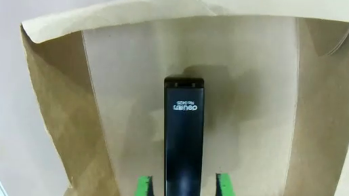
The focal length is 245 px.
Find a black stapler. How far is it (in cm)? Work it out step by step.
Pixel: (183, 149)
Edge pixels: (164, 151), (202, 151)
Size in pixels = 202 - 164 = 38 px
Physical size ≈ 2.8 cm
Distance from the camera = focal length · physical size / size in pixels = 245 · 2.8 / 38 = 18.1 cm
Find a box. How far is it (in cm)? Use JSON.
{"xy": [322, 122], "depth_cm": 16.4}
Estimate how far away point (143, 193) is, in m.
0.128
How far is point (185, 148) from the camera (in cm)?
17.7
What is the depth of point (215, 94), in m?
0.205
